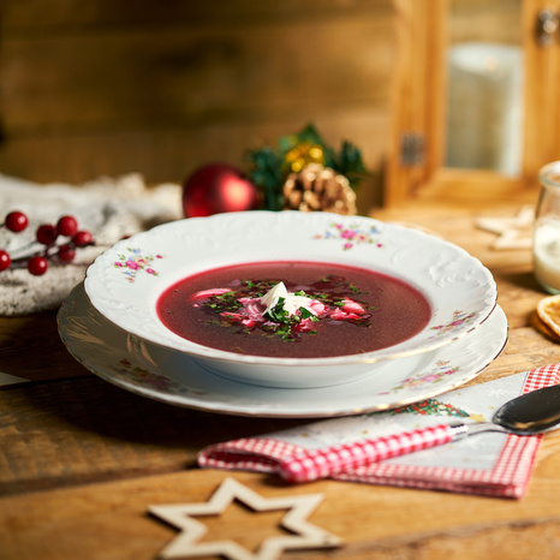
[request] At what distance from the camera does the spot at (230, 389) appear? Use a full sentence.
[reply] The range from the camera to the spot at (230, 389) is 66.3cm.
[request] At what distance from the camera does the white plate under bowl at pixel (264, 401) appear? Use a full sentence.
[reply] The range from the camera to the white plate under bowl at pixel (264, 401) is 65.1cm.
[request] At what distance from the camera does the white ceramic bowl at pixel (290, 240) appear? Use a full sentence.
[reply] The range from the camera to the white ceramic bowl at pixel (290, 240) is 82.1cm.
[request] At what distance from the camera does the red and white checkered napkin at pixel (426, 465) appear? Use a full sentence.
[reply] The range from the camera to the red and white checkered napkin at pixel (426, 465) is 63.9cm.
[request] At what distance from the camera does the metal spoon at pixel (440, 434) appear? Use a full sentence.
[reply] The range from the camera to the metal spoon at pixel (440, 434) is 65.2cm.
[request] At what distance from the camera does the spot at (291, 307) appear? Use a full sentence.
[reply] The range from the camera to the spot at (291, 307) is 71.3cm.
